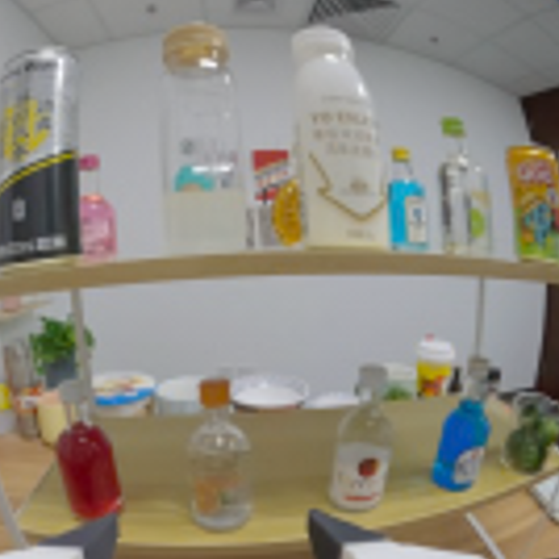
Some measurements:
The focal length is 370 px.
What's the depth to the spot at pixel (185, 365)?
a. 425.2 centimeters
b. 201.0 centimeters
b
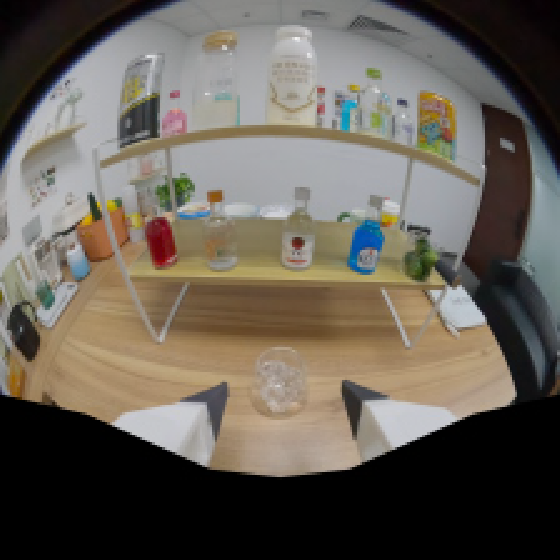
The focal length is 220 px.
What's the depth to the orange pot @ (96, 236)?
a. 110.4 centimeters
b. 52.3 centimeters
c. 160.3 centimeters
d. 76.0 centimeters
b
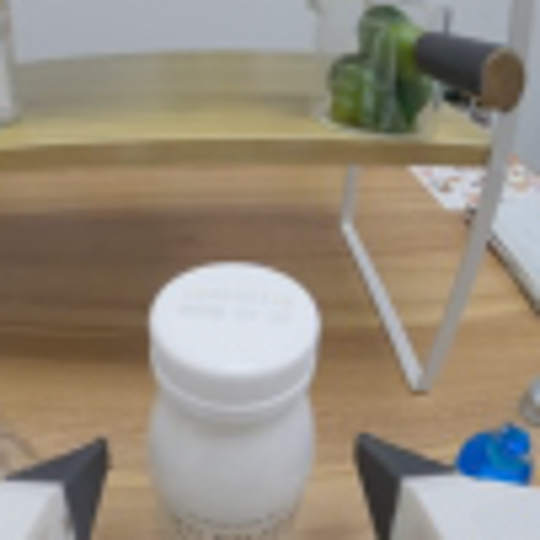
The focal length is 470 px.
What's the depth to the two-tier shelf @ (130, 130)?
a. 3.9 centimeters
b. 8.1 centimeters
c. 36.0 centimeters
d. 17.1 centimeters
d
